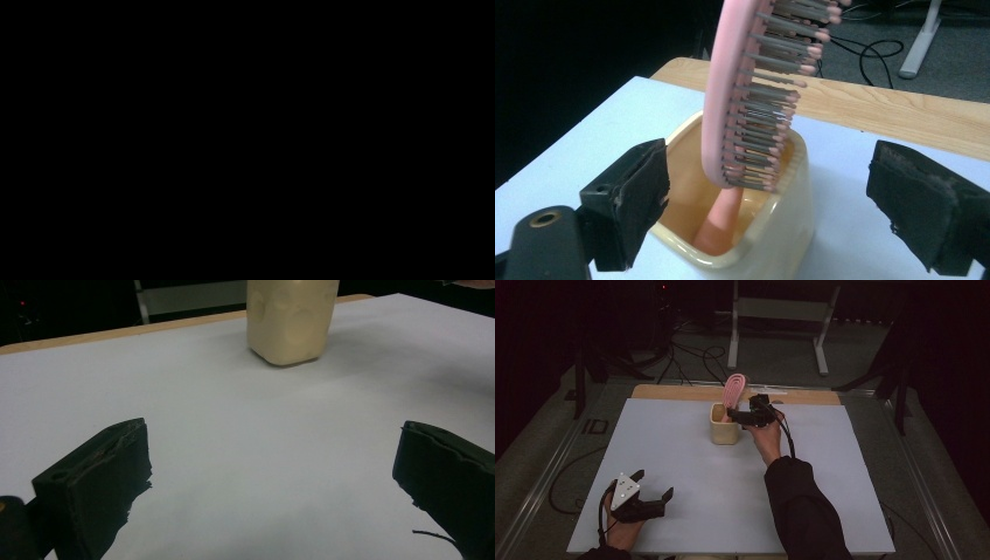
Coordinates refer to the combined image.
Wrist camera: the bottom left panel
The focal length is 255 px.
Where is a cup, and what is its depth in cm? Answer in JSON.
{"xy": [292, 320], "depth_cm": 26.7}
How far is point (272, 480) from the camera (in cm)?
18.1
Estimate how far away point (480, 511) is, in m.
0.064
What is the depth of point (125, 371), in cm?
29.5
